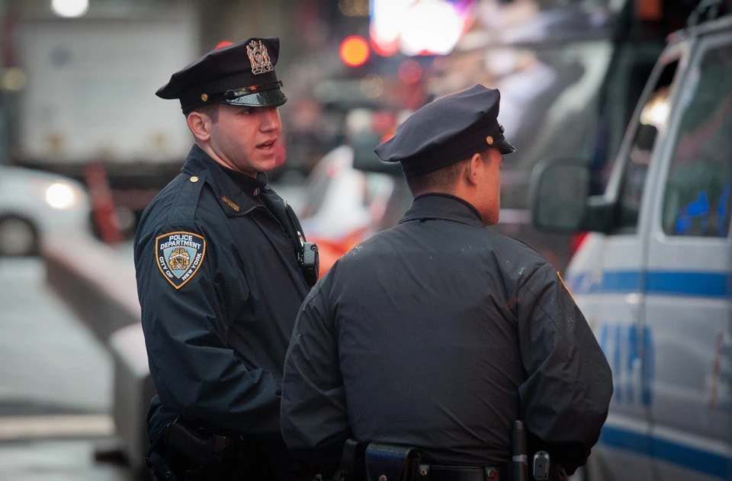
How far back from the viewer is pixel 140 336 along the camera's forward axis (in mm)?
15109

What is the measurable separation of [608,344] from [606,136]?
5.29 meters

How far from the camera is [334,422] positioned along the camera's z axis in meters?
5.93

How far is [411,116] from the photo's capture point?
19.9ft

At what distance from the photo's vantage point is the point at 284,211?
721 centimetres

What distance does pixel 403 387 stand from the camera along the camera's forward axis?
573cm

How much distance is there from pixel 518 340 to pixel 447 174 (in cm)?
45

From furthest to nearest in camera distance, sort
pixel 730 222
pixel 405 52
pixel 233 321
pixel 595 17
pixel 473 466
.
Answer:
pixel 405 52, pixel 595 17, pixel 730 222, pixel 233 321, pixel 473 466

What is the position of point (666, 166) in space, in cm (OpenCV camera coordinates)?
(121, -30, 1030)

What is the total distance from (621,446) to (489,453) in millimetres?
5195

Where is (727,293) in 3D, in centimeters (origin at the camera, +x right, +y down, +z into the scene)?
(125, 19, 886)

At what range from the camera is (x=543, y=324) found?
18.1 feet

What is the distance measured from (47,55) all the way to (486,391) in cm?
3889

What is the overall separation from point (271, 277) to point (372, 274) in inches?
40.2

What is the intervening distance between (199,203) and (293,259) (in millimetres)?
395

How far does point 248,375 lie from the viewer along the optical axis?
6.47 m

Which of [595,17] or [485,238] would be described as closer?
[485,238]

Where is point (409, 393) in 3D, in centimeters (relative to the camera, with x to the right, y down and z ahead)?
(10, 34, 571)

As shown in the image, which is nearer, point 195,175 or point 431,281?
point 431,281

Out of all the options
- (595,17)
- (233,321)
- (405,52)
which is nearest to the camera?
(233,321)

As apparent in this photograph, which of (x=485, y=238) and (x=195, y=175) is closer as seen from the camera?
(x=485, y=238)

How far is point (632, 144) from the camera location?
448 inches

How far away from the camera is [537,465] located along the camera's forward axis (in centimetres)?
561
